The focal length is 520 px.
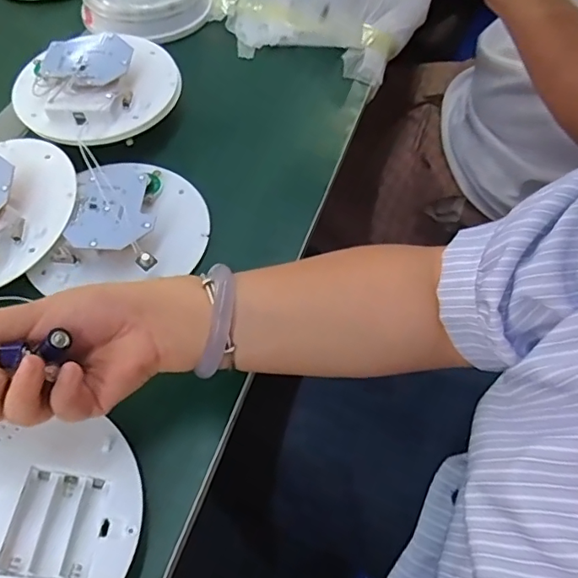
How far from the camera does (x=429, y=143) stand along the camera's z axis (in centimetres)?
69.8

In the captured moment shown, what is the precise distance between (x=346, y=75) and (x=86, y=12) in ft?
0.994

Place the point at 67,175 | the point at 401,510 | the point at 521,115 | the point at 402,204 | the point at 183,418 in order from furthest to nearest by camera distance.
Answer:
1. the point at 402,204
2. the point at 521,115
3. the point at 401,510
4. the point at 67,175
5. the point at 183,418

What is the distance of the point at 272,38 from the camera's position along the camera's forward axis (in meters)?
0.573

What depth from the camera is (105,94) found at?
0.443 metres

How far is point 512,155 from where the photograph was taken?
25.30 inches

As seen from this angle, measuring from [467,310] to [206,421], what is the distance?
192 mm

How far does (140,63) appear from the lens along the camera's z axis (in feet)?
1.593

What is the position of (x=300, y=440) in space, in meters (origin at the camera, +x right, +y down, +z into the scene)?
(0.011, 0.144, 0.518)

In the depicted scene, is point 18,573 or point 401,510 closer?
point 18,573

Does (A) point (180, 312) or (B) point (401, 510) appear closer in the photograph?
(A) point (180, 312)

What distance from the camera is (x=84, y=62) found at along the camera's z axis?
45.4cm

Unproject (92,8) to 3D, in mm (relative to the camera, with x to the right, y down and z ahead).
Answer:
(-218, -313, 554)

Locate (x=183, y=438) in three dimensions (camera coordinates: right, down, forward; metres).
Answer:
(-0.073, 0.101, 0.365)

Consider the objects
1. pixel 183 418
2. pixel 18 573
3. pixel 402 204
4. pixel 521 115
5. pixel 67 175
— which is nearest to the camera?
pixel 18 573

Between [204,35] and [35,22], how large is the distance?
0.729 feet

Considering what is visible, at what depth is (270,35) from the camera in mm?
575

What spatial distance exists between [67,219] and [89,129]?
99 millimetres

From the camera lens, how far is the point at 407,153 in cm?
73.8

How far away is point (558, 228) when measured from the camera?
25.6cm

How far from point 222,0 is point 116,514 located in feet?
1.877

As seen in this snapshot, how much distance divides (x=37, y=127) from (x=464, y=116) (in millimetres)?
533
